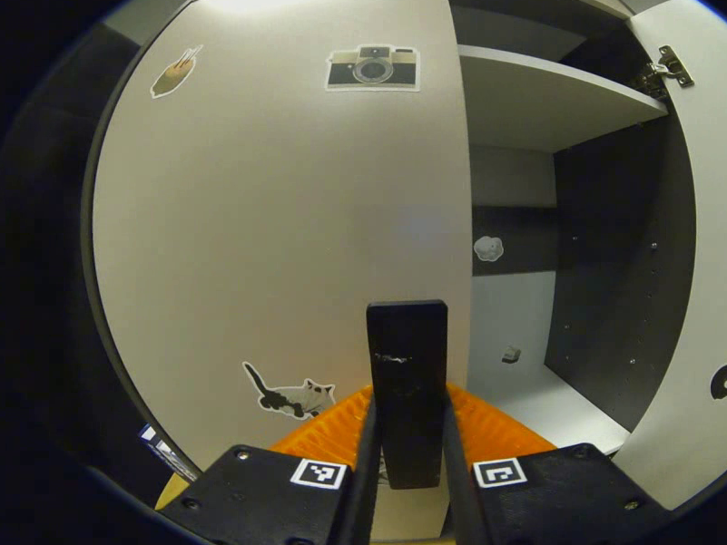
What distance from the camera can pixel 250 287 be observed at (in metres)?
0.135

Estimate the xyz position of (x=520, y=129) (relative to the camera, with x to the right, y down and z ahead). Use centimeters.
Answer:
(18.3, -19.8, 27.2)

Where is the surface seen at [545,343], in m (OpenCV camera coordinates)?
(0.312, 0.147, 0.421)

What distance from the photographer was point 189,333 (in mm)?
143

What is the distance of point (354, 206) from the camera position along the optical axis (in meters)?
0.125

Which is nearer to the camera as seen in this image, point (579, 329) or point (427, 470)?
point (427, 470)

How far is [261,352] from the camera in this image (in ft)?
0.468

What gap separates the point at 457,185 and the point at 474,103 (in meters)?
0.181

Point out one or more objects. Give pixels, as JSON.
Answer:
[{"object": "small brown sticker", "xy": [175, 73]}]

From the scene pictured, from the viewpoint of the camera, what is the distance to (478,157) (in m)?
0.366

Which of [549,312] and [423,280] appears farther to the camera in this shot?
[549,312]

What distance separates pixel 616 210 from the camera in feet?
0.788

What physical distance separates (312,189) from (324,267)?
0.041m

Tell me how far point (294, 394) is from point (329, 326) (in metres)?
0.054

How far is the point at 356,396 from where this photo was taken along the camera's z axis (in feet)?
0.419

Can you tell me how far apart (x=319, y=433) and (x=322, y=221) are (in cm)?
10.1

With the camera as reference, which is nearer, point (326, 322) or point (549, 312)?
point (326, 322)

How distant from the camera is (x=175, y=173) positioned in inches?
4.99
